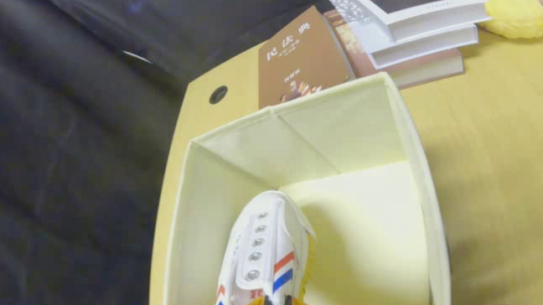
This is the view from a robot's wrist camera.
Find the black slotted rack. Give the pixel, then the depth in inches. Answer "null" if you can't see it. null
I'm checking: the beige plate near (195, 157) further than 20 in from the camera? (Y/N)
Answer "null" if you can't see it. null
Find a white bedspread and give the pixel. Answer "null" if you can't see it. null
